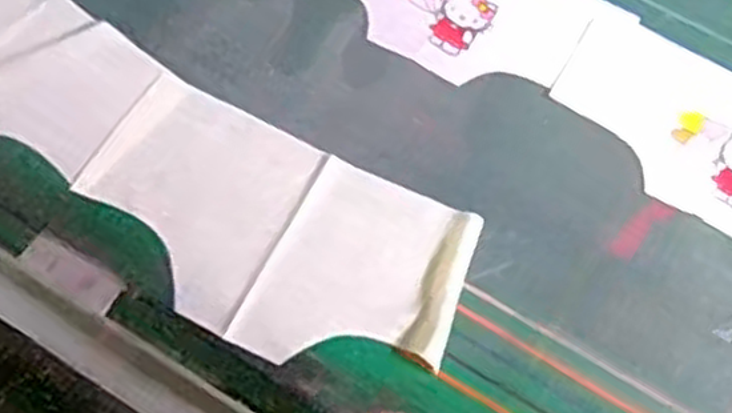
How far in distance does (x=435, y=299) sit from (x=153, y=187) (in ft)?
0.74

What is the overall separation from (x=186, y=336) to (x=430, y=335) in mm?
171

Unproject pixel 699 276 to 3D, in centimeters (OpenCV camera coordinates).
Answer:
(24.2, 5.1, 64.2)

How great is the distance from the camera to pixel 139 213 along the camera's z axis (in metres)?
0.68

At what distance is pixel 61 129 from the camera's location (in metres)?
0.70

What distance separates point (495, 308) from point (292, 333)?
0.14 m

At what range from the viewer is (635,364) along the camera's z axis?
62.2 cm

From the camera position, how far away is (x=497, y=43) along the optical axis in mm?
718

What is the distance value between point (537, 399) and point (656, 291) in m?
0.12

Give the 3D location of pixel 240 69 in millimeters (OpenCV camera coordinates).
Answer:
(-102, -113, 747)

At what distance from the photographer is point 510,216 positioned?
665 mm

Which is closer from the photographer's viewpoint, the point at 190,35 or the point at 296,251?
the point at 296,251

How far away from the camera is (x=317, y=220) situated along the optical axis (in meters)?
0.66

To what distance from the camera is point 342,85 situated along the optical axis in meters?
0.72

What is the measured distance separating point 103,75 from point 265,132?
134mm

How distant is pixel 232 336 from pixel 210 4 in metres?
0.29

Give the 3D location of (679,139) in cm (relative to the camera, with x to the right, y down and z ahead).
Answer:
(24.3, -5.2, 67.9)

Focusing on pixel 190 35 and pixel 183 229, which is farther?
pixel 190 35

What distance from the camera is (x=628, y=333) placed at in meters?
0.63

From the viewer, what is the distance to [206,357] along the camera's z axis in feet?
2.13

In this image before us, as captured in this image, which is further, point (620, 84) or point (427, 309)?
point (620, 84)
